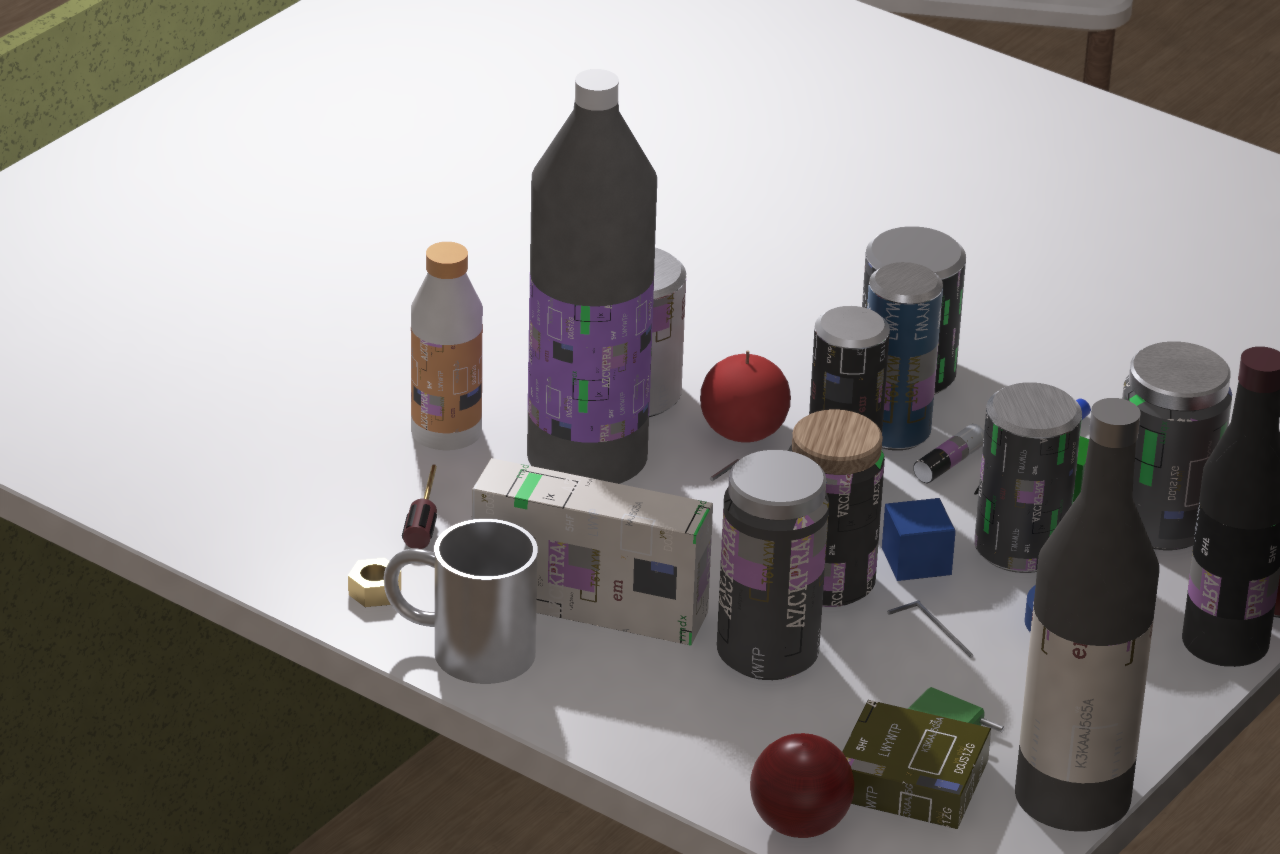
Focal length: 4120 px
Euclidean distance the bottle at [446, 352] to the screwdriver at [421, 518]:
0.13 m.
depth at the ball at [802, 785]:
2.60 m.
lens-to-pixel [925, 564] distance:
2.87 m.
